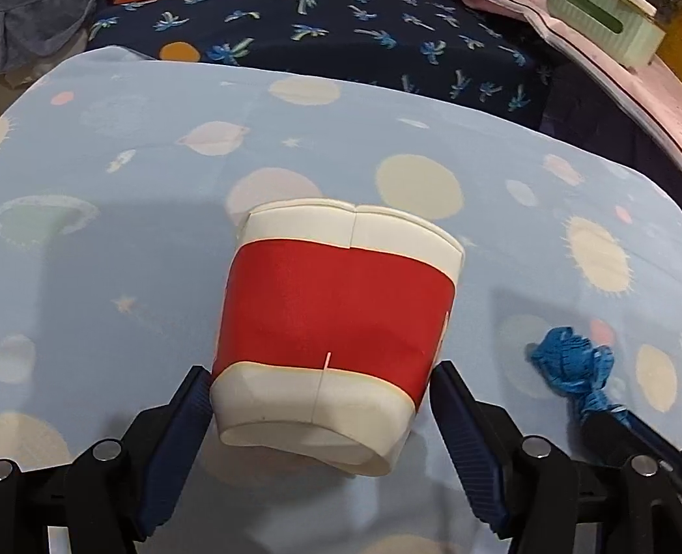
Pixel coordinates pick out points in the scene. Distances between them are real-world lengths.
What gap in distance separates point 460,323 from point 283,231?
0.09m

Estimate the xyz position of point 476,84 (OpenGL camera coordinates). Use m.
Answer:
(0.213, 0.293, -0.542)

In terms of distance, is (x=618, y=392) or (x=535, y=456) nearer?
(x=535, y=456)

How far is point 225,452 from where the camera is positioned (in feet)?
0.42

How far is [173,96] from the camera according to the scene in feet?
0.78

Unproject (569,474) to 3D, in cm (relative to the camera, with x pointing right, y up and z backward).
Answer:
(4.7, -4.0, -6.5)

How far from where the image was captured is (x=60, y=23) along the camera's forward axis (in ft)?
1.43

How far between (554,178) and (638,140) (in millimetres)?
439

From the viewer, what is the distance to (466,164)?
0.804 ft

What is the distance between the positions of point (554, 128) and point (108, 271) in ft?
2.54

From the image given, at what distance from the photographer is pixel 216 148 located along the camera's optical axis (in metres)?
0.21

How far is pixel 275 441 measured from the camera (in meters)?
0.10

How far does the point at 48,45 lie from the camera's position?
0.45 metres

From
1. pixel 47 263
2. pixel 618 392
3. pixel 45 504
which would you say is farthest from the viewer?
pixel 618 392

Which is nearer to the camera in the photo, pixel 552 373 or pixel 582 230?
pixel 552 373

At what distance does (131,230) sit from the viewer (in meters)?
0.17

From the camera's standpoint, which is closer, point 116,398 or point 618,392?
point 116,398

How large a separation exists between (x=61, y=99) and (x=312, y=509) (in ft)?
1.00

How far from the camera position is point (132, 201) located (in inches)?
7.18

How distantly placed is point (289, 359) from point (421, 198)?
0.14 m

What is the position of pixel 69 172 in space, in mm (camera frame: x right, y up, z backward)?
(-156, 59, -186)

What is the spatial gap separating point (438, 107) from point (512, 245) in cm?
13.4

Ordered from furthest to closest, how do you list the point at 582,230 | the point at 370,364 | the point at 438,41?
the point at 438,41 → the point at 582,230 → the point at 370,364
